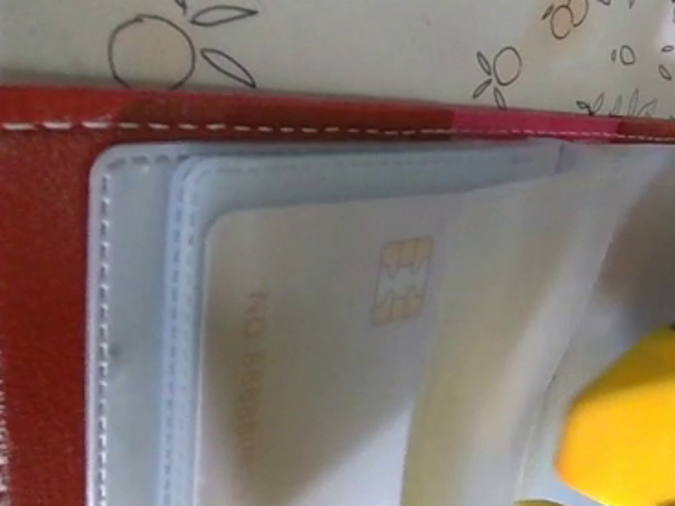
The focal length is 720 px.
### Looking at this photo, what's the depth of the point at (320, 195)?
about 8.5 centimetres

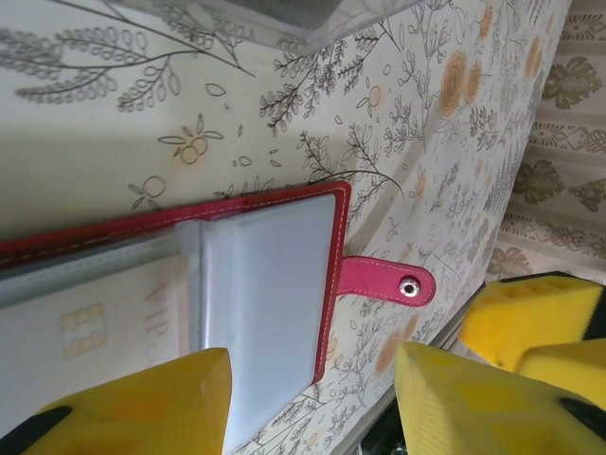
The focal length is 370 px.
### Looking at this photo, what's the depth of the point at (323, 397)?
about 22.2 centimetres

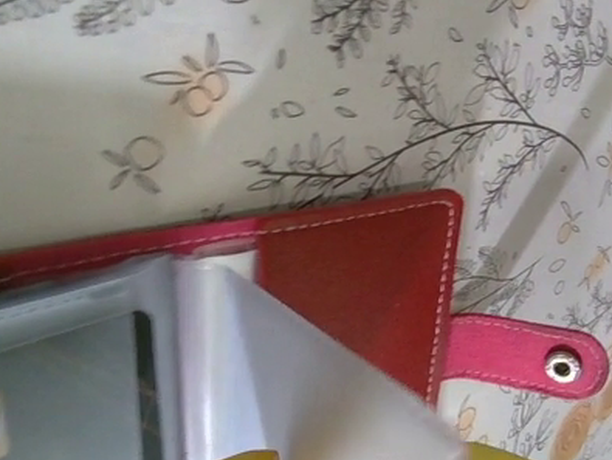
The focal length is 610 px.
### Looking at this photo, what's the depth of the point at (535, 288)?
about 20.5 centimetres

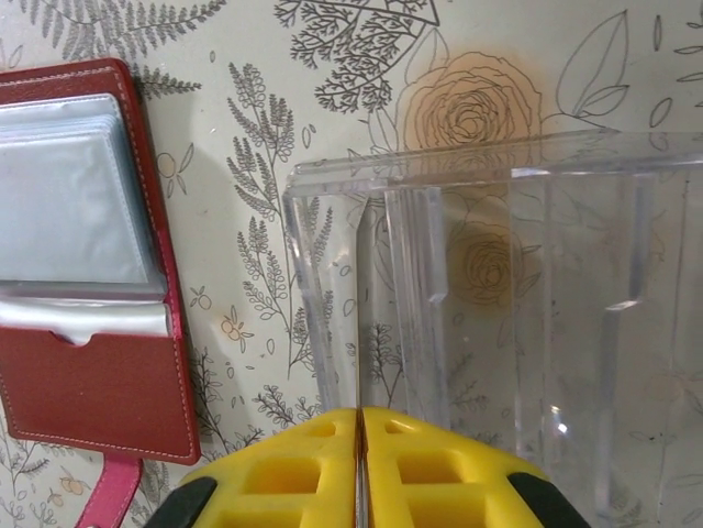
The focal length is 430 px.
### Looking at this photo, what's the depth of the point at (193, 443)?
about 17.7 centimetres

